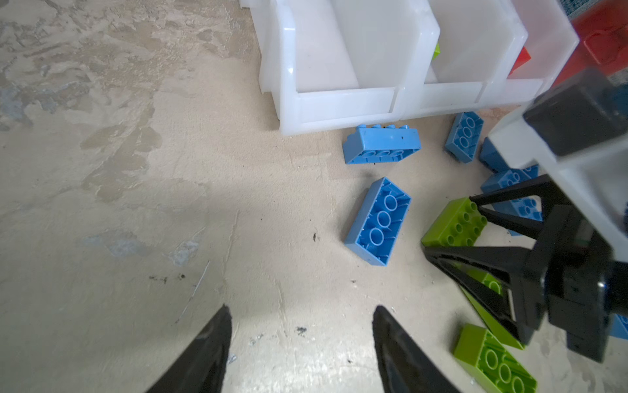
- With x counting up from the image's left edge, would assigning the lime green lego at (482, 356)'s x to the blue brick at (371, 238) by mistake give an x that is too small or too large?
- Too large.
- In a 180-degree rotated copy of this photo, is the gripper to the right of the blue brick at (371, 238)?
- Yes.
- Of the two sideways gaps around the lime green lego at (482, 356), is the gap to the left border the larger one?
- Yes.
